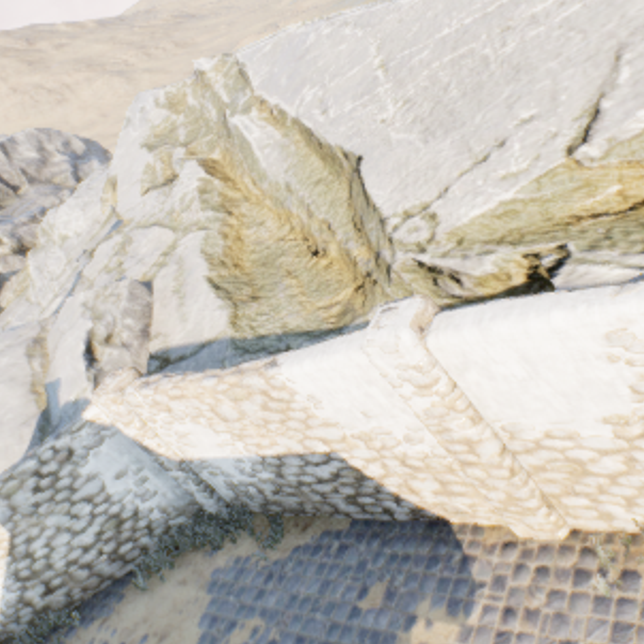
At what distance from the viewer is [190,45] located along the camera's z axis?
70.7 m

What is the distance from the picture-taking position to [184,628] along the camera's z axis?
1134cm

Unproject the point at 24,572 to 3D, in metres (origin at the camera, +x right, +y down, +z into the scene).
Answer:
(-5.47, 4.49, 13.59)

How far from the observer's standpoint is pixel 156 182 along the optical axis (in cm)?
1813

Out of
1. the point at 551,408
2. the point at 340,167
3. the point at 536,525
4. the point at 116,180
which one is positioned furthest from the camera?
the point at 116,180

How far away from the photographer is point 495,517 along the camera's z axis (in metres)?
8.59

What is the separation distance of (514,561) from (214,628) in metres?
4.95

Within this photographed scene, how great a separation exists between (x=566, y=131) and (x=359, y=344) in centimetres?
369

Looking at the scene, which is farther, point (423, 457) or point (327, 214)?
point (327, 214)

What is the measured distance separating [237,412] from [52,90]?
68.4 m

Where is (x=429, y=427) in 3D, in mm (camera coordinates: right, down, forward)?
(1180, 1078, 7572)

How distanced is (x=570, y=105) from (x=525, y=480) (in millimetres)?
4503

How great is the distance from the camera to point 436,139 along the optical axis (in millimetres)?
9839

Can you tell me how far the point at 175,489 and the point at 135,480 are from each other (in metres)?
0.73

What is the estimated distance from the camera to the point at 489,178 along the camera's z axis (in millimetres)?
8758

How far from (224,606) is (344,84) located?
8.97m

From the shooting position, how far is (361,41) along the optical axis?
40.5ft

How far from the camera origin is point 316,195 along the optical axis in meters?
12.7

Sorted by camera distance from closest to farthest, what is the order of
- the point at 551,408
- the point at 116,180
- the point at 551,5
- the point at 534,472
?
the point at 551,408
the point at 534,472
the point at 551,5
the point at 116,180

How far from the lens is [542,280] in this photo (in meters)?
8.28

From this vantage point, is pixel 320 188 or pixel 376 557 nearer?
pixel 376 557

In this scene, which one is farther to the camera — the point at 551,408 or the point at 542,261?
the point at 542,261

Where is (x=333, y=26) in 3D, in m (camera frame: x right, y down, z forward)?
(0.26, -6.15, 13.39)
